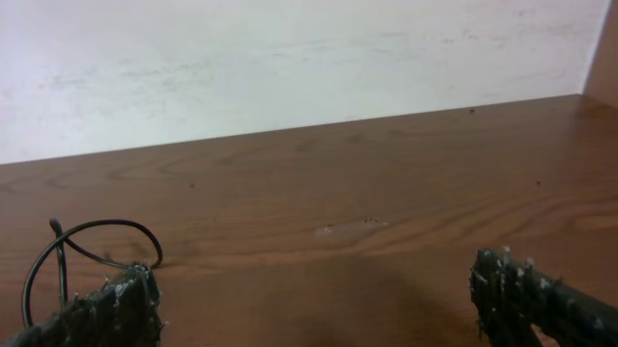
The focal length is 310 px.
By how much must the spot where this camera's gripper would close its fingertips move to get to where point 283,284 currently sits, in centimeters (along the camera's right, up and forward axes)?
(-2.2, -7.4, 20.7)

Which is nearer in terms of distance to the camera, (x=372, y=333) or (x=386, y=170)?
(x=372, y=333)

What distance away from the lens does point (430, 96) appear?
0.594 meters

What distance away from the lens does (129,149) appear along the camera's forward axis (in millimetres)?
621

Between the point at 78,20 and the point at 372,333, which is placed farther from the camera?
the point at 78,20

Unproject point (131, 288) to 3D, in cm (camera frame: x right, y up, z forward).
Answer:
(-4.6, -3.1, 8.2)

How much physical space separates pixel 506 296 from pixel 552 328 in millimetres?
14

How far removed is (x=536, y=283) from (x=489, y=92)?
0.629 m

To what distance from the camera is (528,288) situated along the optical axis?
7.1 cm

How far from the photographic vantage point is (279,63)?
21.58 inches

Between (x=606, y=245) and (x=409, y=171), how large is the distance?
0.707 feet

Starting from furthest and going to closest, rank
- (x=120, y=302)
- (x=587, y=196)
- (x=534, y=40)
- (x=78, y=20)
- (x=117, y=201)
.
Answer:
(x=534, y=40) > (x=78, y=20) > (x=117, y=201) > (x=587, y=196) > (x=120, y=302)

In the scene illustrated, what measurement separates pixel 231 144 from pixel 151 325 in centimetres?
52.0

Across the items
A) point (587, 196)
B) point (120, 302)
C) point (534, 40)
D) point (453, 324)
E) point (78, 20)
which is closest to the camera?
point (120, 302)

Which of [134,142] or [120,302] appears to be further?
[134,142]

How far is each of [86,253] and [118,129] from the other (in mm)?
308

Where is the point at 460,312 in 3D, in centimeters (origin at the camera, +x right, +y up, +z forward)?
(12.7, -11.6, 25.6)

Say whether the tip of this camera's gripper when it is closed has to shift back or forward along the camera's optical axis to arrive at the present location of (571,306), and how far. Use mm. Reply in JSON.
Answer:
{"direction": "back", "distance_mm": 34}

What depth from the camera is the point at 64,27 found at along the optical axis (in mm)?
503

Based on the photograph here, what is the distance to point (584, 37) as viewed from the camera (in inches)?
21.75

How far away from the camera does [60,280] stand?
1.055 feet

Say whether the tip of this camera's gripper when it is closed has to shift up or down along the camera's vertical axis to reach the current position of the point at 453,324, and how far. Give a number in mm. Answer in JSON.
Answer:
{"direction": "down", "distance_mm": 87}

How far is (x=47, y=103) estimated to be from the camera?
56.4cm

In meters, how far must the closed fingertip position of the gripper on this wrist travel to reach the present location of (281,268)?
0.234

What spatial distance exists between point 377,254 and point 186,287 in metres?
0.194

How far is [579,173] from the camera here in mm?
398

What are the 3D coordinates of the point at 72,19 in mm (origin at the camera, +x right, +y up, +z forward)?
(-374, 245, 498)
